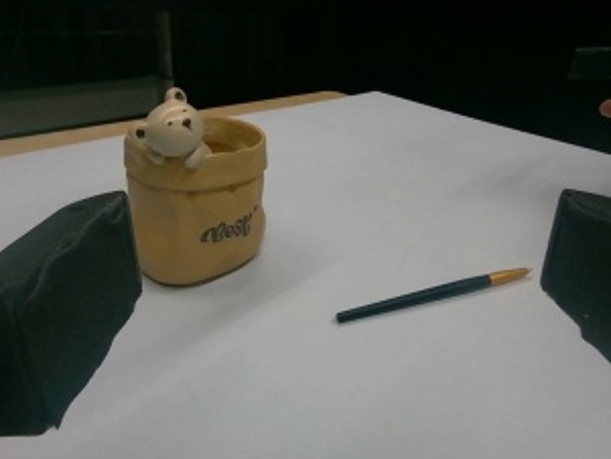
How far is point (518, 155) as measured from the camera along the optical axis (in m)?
0.531

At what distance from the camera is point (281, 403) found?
0.623ft

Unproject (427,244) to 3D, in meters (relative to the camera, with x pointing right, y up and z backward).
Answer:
(0.089, -0.011, -0.323)

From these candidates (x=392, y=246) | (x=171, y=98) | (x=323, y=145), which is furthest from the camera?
(x=323, y=145)

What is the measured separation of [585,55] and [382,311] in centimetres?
29.3

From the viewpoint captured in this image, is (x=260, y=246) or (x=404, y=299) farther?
(x=260, y=246)

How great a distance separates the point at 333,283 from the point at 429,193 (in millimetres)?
179

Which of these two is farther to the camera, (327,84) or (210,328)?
(327,84)

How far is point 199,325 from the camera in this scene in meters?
0.227

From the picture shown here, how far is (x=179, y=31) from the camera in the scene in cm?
221.4

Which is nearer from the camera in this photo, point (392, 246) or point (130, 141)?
point (130, 141)

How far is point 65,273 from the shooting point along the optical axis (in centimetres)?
6.5

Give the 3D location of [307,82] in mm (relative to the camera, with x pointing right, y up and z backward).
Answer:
(8, 515, -1536)

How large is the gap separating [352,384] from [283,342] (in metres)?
0.041

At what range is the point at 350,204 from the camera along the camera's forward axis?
36.9 centimetres

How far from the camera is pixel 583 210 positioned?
0.080 meters

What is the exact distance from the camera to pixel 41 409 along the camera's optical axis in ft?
0.199

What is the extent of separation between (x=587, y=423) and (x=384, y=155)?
0.337 m

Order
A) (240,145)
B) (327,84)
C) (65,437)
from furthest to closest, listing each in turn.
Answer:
1. (327,84)
2. (240,145)
3. (65,437)

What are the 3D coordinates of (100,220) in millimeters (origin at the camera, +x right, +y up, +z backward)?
(-34, 2, -74)

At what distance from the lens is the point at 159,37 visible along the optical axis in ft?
5.641

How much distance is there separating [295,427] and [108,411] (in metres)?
0.076

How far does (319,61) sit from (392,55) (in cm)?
34.1
